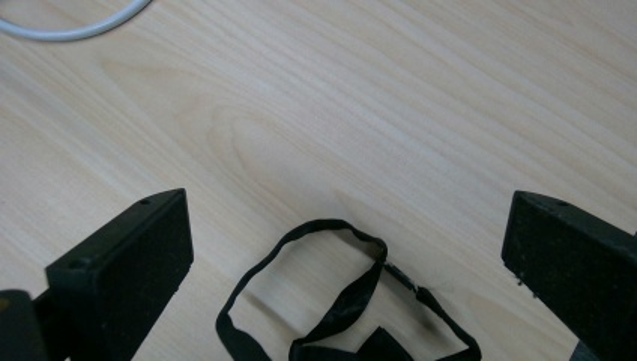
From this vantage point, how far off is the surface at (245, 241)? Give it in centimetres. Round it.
It's 17 centimetres away.
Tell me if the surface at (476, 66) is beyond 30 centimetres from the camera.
no
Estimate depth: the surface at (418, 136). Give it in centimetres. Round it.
I'd estimate 19 centimetres.
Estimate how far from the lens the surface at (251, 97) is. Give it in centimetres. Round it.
It's 19 centimetres away.
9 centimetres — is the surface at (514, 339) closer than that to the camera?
no
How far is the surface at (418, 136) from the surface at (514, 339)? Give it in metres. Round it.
Around 0.12 metres.
